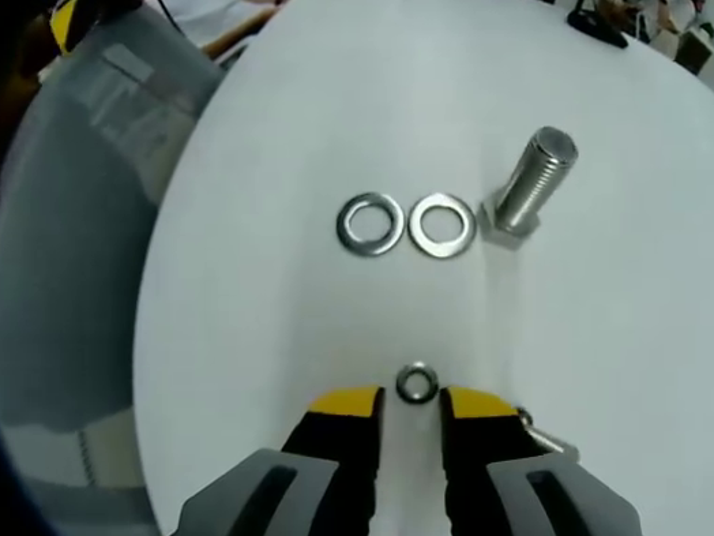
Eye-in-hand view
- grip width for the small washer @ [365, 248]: 35 millimetres
